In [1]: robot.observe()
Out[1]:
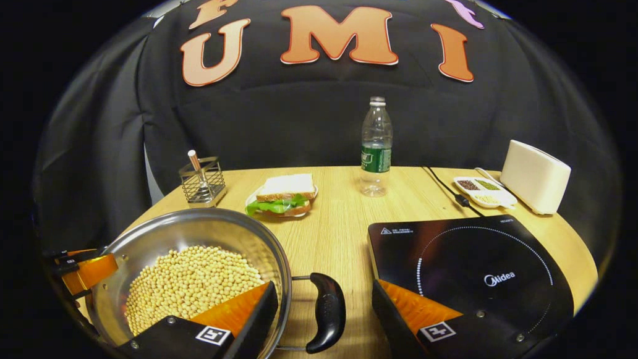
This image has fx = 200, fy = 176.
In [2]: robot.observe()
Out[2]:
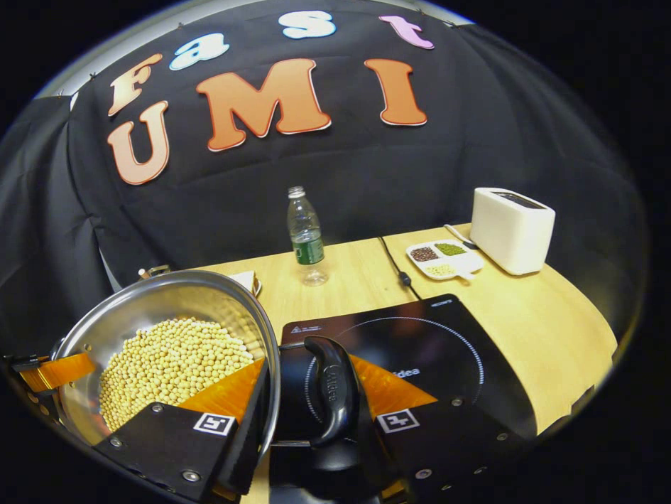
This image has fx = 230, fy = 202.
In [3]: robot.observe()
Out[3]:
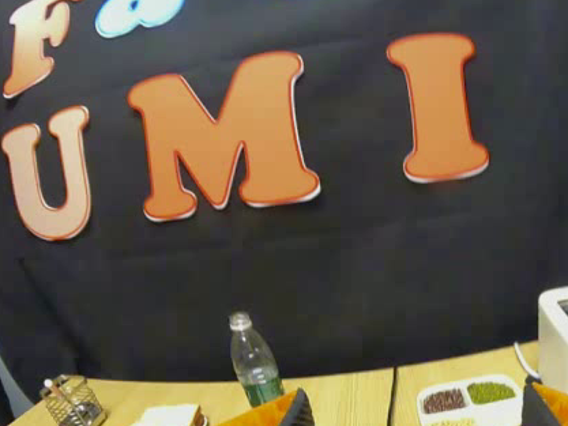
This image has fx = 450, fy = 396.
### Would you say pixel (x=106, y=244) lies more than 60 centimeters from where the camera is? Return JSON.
{"estimate": true}

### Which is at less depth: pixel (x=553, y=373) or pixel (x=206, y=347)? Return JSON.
{"estimate": "pixel (x=553, y=373)"}

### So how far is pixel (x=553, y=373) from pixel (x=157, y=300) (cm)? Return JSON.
{"estimate_cm": 80.3}

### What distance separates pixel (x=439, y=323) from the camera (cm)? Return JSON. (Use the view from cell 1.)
{"estimate_cm": 5.7}

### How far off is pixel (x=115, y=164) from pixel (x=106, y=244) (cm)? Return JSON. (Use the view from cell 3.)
{"estimate_cm": 20.3}

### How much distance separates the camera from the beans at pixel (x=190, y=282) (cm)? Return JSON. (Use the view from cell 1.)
{"estimate_cm": 17.6}

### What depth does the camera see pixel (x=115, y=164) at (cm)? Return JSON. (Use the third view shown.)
{"estimate_cm": 91.8}

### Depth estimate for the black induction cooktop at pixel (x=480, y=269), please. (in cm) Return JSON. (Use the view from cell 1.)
{"estimate_cm": 14.2}

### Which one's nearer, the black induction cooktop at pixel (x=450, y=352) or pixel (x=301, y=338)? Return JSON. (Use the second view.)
{"estimate": "black induction cooktop at pixel (x=450, y=352)"}

